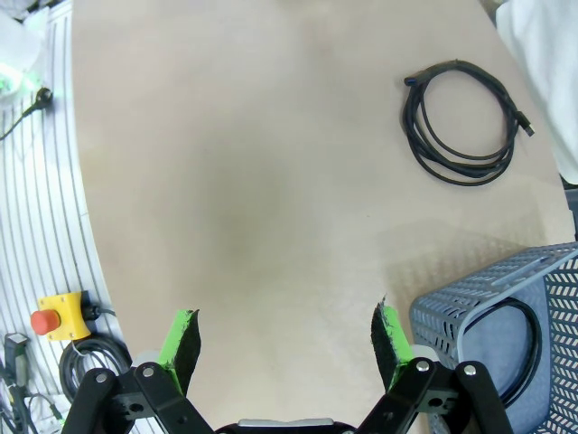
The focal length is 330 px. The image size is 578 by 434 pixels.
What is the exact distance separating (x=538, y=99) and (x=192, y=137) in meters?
0.459

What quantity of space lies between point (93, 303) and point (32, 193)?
0.784 ft

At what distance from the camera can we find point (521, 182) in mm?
338

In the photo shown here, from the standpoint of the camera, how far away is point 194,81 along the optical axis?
0.337m

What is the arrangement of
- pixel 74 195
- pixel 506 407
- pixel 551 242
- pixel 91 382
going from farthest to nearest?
pixel 74 195
pixel 551 242
pixel 506 407
pixel 91 382

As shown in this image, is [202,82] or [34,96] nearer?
[202,82]

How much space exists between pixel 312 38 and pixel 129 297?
0.363m

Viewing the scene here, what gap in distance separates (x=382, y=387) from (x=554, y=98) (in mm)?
431

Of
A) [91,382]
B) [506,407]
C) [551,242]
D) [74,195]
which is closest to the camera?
[91,382]

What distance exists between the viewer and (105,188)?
0.328m

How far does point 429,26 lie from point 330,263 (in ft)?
1.099

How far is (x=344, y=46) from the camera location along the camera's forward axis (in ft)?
1.126

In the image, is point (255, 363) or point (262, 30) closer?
point (255, 363)

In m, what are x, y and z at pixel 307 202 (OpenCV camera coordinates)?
(0.019, -0.022, 0.331)

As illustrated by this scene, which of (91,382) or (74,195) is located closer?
(91,382)

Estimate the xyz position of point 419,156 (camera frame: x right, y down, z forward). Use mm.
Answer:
(143, -74, 333)

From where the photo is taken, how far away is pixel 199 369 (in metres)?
0.318

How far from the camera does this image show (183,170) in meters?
0.331

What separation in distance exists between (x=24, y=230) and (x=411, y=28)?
0.707m

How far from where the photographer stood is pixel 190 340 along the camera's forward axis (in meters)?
0.114

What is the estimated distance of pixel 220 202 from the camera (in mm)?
329

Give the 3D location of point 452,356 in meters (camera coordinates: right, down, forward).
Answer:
(0.126, 0.103, 0.216)

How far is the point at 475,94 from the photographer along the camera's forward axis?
0.344 m
